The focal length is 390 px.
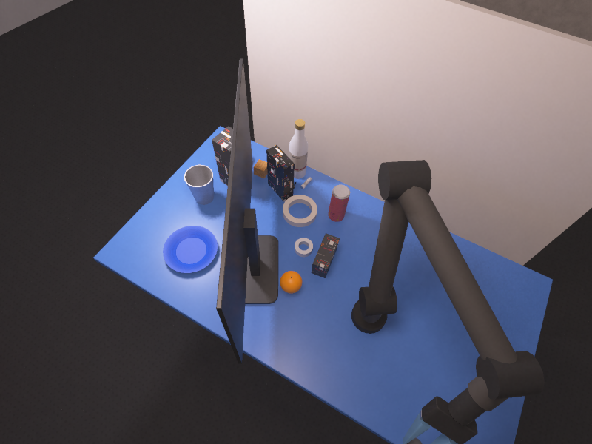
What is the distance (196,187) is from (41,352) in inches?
55.88

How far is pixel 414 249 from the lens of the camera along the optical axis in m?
1.22

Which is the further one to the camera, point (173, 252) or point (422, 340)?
point (173, 252)

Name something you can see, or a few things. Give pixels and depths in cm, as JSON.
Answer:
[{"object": "box", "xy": [325, 255], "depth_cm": 112.8}, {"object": "plate", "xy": [190, 249], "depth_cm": 119.2}, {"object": "can", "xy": [338, 203], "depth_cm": 117.3}]

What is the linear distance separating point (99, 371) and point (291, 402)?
0.94 meters

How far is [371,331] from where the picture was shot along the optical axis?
1054mm

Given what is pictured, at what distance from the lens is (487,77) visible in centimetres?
106.1

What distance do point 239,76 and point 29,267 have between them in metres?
1.95

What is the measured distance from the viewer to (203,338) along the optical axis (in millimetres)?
1993

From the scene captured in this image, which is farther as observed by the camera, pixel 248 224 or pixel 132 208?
pixel 132 208

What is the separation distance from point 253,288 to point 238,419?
39.19 inches

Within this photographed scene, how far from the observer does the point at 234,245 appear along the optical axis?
74.8cm

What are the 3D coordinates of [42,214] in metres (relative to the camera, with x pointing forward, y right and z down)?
(2.348, -1.509, -0.042)

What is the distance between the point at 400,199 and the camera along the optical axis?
73.5 centimetres

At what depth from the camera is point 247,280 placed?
1.14 meters

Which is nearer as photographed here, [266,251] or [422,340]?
[422,340]

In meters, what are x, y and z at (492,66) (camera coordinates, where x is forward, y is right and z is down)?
(1.034, 0.515, -0.406)

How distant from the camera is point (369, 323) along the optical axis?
105.6 cm
